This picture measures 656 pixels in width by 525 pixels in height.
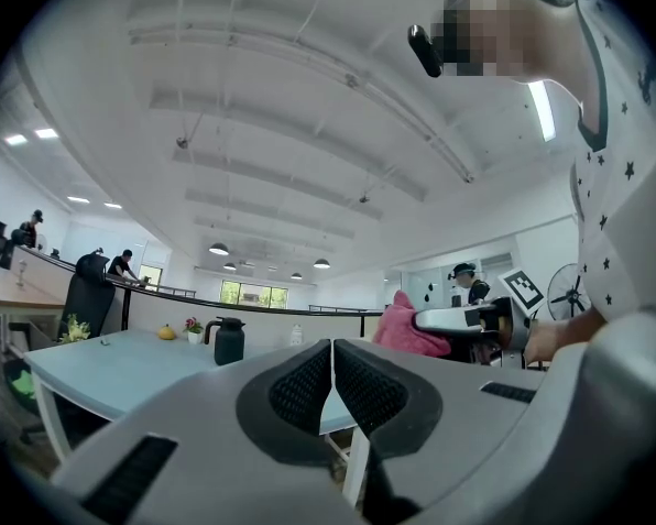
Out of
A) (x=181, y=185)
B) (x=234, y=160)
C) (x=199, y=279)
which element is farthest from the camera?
(x=199, y=279)

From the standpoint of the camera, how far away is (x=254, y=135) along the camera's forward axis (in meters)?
2.376

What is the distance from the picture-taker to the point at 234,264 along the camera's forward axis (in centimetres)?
611.6

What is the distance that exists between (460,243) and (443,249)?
399 mm

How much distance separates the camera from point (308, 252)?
6.750 meters

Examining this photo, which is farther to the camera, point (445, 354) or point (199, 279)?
point (199, 279)

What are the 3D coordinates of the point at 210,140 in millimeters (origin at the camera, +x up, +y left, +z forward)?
(2286, 2212, 2317)

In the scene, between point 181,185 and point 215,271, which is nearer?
point 181,185

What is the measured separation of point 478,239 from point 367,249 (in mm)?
3279

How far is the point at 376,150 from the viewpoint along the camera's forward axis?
2.547 metres

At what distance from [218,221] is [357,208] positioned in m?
4.626

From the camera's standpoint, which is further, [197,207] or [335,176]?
[197,207]

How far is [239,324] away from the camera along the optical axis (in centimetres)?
70.0

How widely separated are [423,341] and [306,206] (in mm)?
4822

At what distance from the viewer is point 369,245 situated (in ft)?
17.406

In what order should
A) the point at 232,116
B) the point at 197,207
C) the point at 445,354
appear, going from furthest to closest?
the point at 197,207 > the point at 232,116 > the point at 445,354

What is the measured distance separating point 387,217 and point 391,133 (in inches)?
108.43

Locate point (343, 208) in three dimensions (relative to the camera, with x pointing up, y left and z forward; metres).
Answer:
(1.467, -0.432, 4.372)

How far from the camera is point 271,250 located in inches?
261.10

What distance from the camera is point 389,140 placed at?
2293 mm

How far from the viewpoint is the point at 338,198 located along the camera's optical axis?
417.4 cm

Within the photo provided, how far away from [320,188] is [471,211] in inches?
133.76

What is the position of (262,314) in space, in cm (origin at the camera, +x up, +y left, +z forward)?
(-35.6, 44.8, 107.6)
